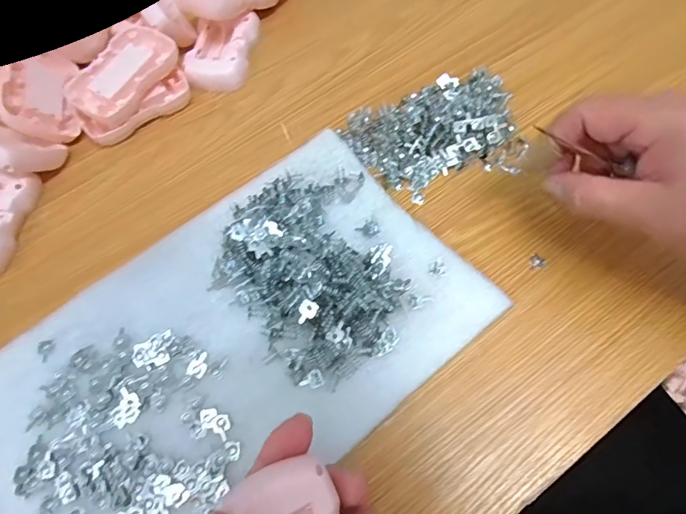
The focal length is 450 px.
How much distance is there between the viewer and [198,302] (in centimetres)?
29.5

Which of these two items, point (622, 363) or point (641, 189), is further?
point (622, 363)

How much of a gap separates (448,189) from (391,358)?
5.37 inches

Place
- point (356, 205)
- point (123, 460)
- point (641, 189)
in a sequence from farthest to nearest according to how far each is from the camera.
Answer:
point (356, 205) → point (123, 460) → point (641, 189)

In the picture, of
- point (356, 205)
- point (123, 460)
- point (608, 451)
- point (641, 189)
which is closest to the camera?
point (641, 189)

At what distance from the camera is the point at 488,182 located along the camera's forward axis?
13.21 inches

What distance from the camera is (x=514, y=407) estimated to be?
0.873 ft

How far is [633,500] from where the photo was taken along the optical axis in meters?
0.421

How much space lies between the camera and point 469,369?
275 millimetres

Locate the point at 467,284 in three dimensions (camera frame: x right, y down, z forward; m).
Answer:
(0.080, 0.017, 0.290)

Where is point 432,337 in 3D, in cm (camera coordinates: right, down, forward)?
(5.6, 5.0, 28.0)

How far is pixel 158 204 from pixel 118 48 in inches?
5.67

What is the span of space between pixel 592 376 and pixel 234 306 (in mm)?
224

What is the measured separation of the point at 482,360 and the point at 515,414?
0.035m

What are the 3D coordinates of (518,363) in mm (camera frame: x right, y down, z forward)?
(107, 64, 274)

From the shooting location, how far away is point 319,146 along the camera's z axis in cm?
34.3

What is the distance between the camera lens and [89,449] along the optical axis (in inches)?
10.25

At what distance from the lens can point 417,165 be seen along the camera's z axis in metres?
0.334

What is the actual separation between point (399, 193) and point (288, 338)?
13.4 cm

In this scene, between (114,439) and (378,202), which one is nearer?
(114,439)

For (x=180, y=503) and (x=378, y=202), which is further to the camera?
(x=378, y=202)

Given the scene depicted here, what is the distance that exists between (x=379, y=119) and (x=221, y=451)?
10.07 inches

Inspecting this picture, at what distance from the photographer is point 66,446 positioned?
0.863ft
